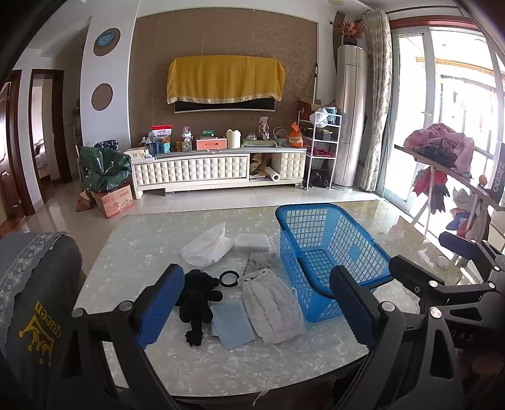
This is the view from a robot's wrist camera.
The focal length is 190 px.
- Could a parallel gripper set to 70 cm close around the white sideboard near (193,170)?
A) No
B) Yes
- B) Yes
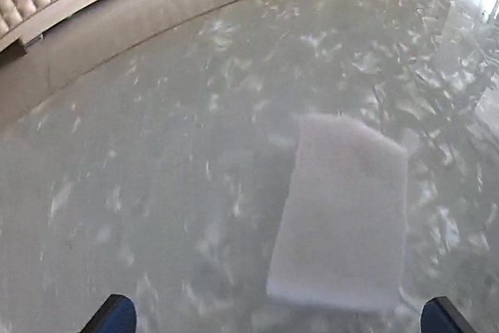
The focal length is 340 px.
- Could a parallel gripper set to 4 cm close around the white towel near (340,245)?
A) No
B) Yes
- A) No
